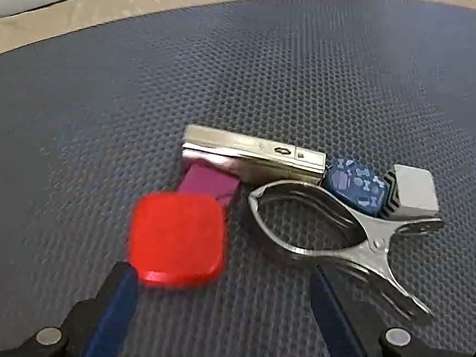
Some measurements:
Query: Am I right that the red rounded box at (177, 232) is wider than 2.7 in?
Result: No.
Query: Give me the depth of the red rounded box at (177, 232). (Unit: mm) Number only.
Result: 173
